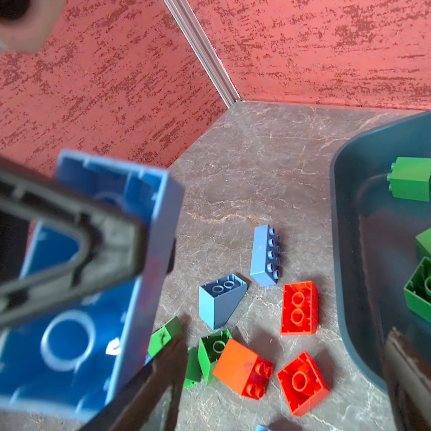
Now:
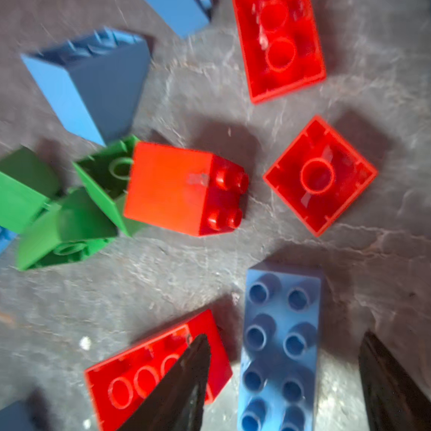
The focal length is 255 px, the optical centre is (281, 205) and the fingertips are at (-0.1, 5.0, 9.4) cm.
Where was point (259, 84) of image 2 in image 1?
[285, 327]
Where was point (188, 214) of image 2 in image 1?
[238, 383]
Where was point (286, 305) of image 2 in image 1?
out of view
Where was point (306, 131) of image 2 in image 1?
[299, 356]
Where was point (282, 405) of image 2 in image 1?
out of view
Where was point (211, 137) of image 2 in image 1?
[261, 340]
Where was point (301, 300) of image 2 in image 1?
out of view
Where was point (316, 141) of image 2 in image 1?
[303, 363]
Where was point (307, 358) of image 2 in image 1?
out of view
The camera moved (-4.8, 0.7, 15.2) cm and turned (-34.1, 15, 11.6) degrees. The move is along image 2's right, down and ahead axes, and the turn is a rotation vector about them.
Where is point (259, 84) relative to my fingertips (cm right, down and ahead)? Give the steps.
Match in image 1: (285, 327)
Lens distortion: small, but non-square pixels can throw off triangulation
Estimated depth: about 10.7 cm
Right of the camera: about -0.9 cm
Down from the camera: about -4.8 cm
Offset = (right, down, depth) - fingertips = (-0.9, -4.8, 10.7) - (-0.1, 5.0, 9.4) = (-0.8, -9.8, 1.3) cm
Between the fingers? no
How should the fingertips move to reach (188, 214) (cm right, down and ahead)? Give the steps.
Match in image 1: (238, 383)
Lens distortion: small, but non-square pixels can throw off triangulation
Estimated depth: about 10.2 cm
Right of the camera = (x - centre x) * depth / focal length = (188 - 281) * 10.2 / 255 = -3.7 cm
Down from the camera = (y - centre y) * depth / focal length = (214 - 205) * 10.2 / 255 = 0.4 cm
Offset = (right, down, depth) - fingertips = (-3.7, 0.4, 10.2) - (-0.1, 5.0, 9.4) = (-3.6, -4.6, 0.8) cm
Between the fingers? no
